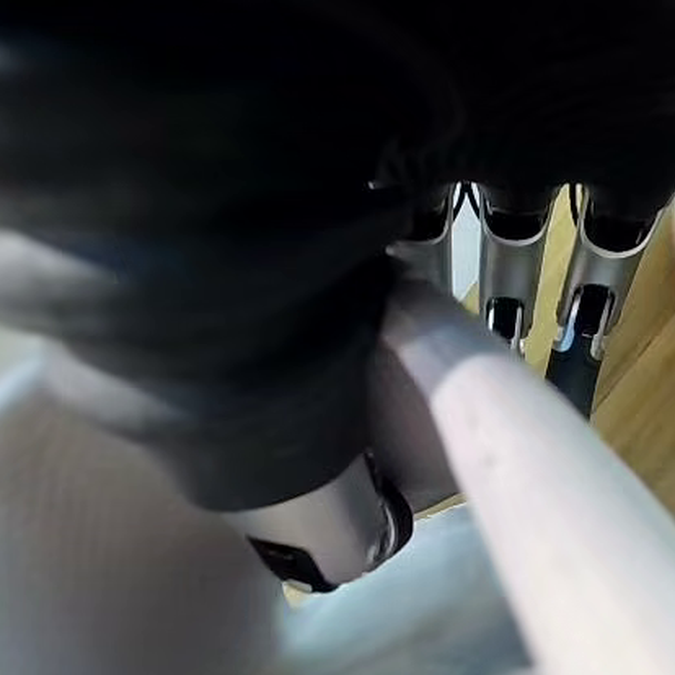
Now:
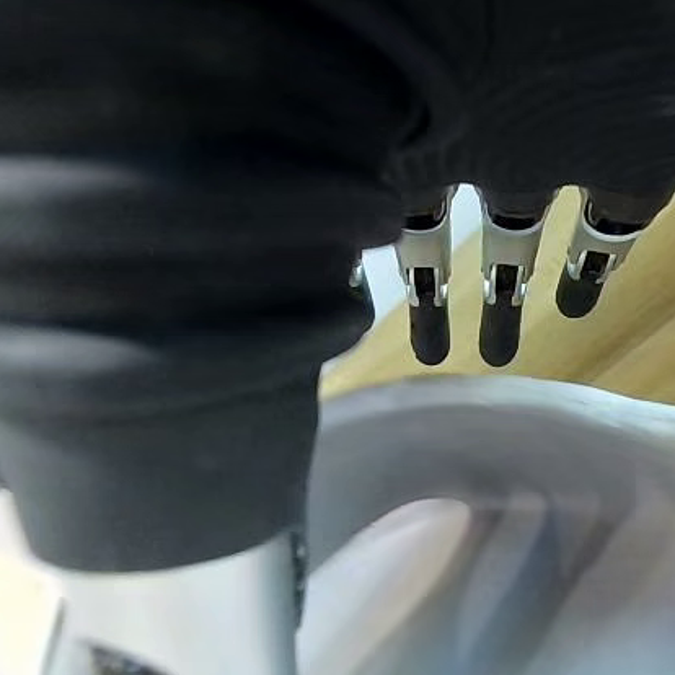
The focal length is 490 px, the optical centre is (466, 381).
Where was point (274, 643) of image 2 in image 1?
on the gripper
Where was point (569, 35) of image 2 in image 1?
on the gripper
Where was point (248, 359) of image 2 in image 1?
on the gripper
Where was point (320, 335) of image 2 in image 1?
on the gripper
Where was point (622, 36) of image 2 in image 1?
on the gripper
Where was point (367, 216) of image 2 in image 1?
on the gripper
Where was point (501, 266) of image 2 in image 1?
on the gripper
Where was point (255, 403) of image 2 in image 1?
on the gripper
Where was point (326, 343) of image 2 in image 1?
on the gripper
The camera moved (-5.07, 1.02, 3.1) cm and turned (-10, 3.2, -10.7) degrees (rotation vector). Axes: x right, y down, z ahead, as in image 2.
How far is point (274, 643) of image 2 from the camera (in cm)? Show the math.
Match in image 1: it moves with the camera, so can't triangulate
Depth by eye ~ 6.3 cm
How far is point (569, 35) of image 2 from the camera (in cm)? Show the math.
Match in image 1: it moves with the camera, so can't triangulate
Depth by eye ~ 5.1 cm
